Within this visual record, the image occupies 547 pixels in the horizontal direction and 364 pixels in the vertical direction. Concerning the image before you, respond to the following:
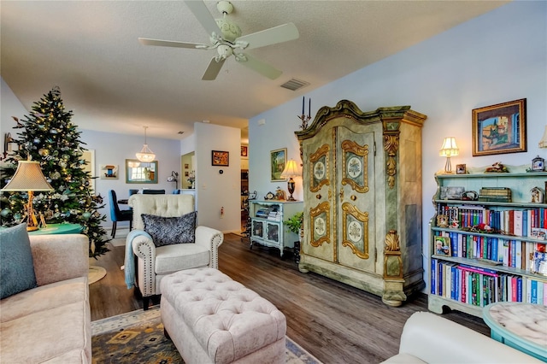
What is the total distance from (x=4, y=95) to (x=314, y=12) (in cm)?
440

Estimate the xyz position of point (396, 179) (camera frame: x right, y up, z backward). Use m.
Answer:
(1.21, 0.03, -2.54)

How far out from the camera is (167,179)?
26.0 ft

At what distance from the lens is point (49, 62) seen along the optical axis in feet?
10.3

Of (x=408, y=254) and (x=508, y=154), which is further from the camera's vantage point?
(x=408, y=254)

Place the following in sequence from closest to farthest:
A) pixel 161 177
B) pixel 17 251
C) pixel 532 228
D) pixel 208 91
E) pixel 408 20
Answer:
pixel 17 251 → pixel 532 228 → pixel 408 20 → pixel 208 91 → pixel 161 177

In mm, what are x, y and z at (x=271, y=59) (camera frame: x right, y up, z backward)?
(-26, 1478, -3096)

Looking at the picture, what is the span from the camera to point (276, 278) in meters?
3.21

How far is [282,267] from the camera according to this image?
3.66 meters

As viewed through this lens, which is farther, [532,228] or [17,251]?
[532,228]

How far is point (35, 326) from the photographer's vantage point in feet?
4.06

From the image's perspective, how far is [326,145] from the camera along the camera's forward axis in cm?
314

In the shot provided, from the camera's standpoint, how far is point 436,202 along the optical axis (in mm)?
2461

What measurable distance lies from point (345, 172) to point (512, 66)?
1679 mm

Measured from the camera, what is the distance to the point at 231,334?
47.8 inches

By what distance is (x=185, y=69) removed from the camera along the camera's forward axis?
11.0 feet

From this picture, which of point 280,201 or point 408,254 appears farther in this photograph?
point 280,201

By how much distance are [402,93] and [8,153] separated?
5360 millimetres

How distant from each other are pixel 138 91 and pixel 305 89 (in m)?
2.65

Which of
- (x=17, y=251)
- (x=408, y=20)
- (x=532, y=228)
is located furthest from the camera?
(x=408, y=20)

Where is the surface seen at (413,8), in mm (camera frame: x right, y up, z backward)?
(1221, 1512, -2244)

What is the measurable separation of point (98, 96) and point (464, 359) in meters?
5.34

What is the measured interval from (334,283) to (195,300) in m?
1.96
